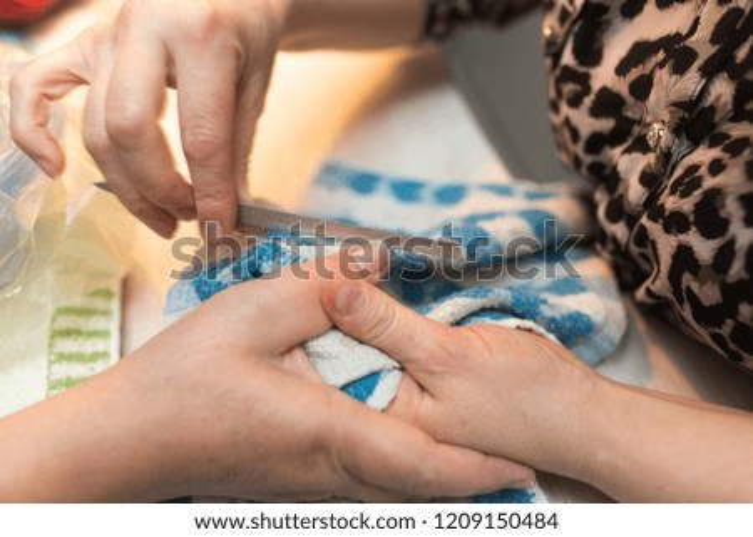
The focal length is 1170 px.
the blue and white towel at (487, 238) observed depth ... 0.670 m
